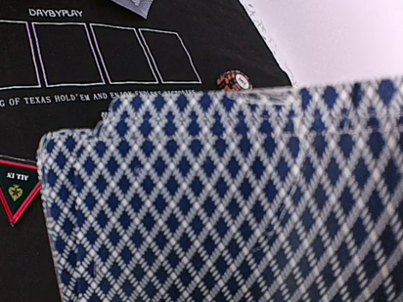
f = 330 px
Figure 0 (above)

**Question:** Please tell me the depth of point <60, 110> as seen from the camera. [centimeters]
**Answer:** Around 30.9 centimeters

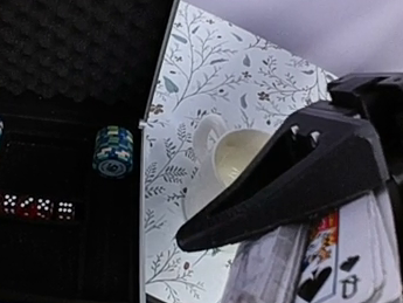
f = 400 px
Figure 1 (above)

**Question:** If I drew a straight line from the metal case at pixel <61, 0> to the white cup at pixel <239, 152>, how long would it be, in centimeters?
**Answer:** Around 21.5 centimeters

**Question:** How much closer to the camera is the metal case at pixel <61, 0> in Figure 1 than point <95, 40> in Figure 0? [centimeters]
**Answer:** 8.1 centimeters

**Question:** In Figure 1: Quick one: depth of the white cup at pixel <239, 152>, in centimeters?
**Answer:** Around 38.6 centimeters

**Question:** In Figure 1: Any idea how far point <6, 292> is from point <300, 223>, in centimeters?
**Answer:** Around 25.3 centimeters

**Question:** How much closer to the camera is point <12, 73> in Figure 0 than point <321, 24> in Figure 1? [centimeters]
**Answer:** 36.8 centimeters

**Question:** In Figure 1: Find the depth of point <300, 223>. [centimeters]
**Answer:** Around 12.7 centimeters

